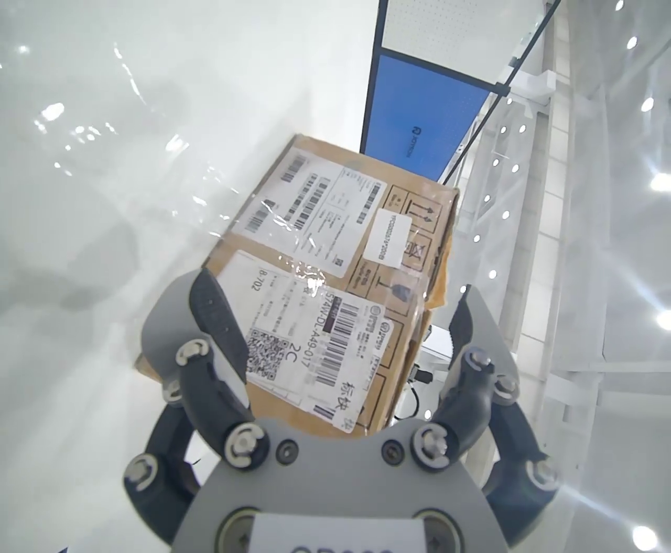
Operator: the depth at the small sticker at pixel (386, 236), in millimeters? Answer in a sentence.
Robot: Seen from the camera, the small sticker at pixel (386, 236) lies at a depth of 204 mm.
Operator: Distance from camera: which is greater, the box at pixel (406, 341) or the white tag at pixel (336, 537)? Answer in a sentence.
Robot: Of the box at pixel (406, 341) and the white tag at pixel (336, 537), the one farther from the camera is the box.
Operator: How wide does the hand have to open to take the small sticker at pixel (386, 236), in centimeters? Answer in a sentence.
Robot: The width of the small sticker at pixel (386, 236) is 3.0 cm.
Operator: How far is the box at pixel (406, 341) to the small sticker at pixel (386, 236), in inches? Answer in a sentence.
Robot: The straight-line distance between the box at pixel (406, 341) and the small sticker at pixel (386, 236) is 3.3 in.
